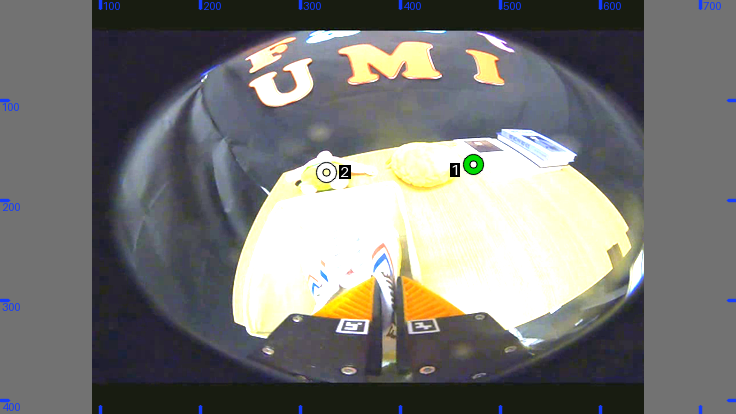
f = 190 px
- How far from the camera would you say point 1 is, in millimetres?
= 496
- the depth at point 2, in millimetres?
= 470
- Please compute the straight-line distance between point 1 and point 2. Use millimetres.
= 429
